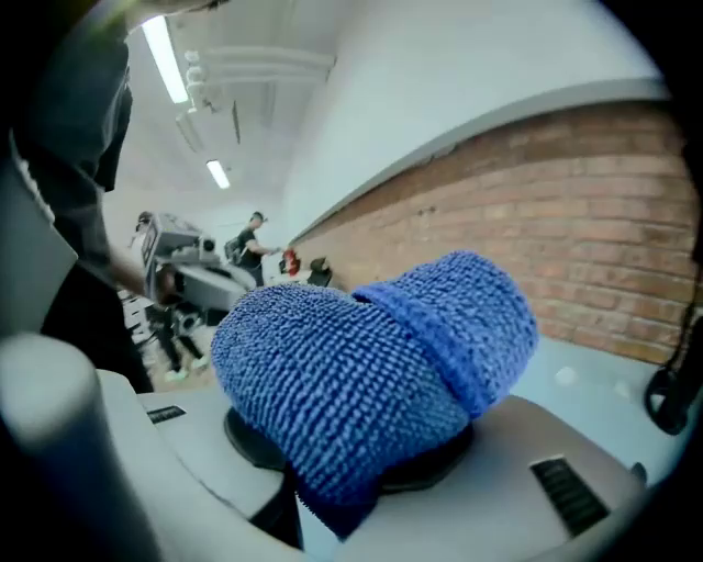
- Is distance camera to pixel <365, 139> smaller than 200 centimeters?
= yes
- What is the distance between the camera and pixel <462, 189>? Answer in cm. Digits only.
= 53.6
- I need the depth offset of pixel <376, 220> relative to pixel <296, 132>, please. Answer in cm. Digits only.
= -126.3
